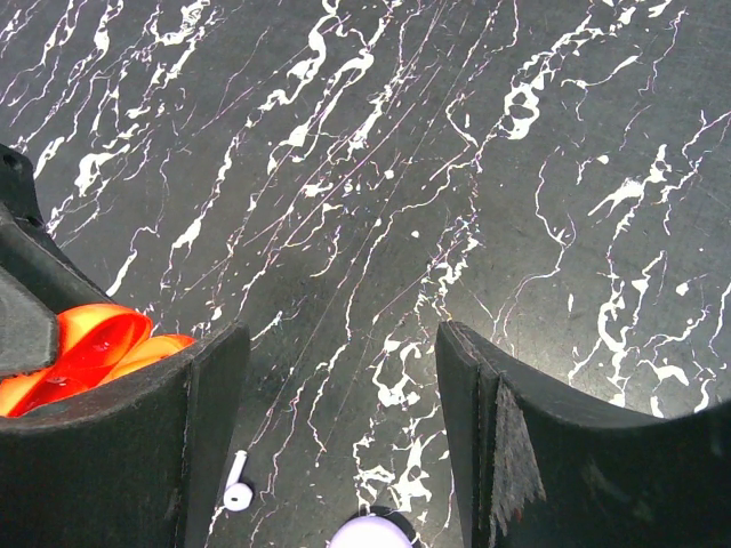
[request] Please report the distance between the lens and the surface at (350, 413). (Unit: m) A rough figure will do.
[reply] approximately 0.27 m
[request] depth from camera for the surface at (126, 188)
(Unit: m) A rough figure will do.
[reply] approximately 0.36 m
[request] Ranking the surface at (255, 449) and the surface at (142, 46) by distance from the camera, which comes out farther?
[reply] the surface at (142, 46)
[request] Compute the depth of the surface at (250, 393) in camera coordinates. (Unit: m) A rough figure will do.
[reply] approximately 0.29 m
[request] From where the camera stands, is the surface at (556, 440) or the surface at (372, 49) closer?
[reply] the surface at (556, 440)
